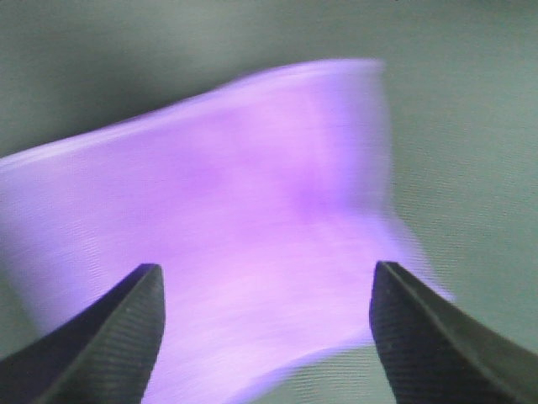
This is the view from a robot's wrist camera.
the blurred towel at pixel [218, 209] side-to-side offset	Left: 0.025 metres
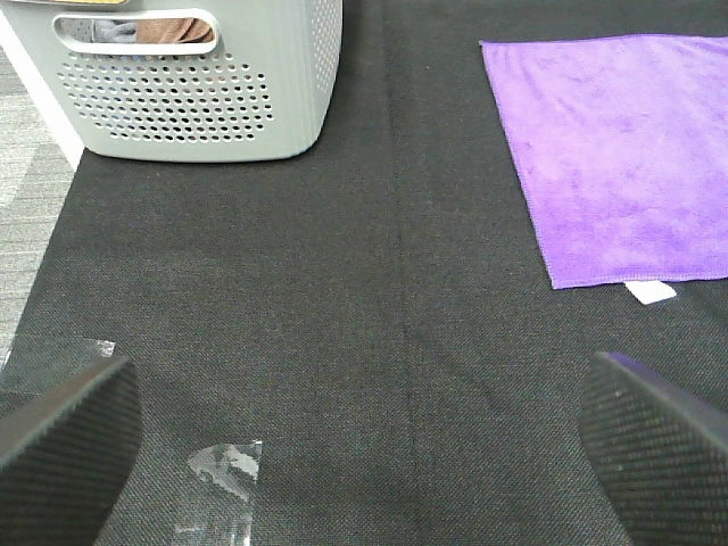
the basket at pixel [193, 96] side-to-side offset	Left: 0.121 metres
